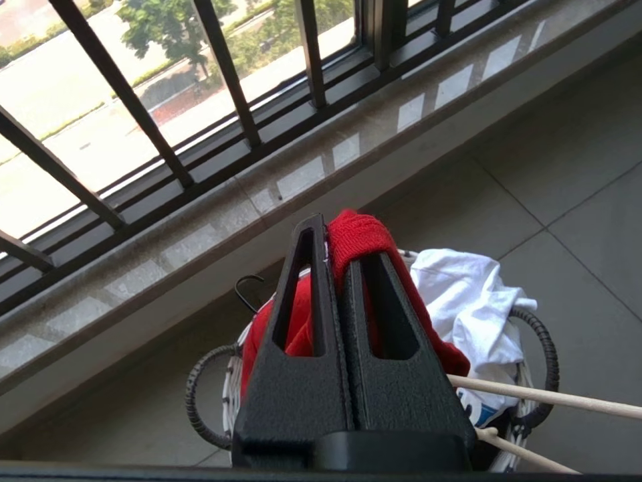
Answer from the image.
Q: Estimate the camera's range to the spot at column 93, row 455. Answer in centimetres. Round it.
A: 87 cm, roughly.
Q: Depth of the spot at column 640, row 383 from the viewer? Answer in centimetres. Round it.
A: Looks like 83 cm.
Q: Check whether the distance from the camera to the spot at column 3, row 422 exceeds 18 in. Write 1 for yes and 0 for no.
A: 1
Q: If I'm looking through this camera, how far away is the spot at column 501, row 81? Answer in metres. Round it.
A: It's about 0.83 m away.
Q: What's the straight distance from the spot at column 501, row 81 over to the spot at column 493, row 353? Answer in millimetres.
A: Close to 552 mm.
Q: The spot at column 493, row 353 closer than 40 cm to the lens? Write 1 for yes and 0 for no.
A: 0
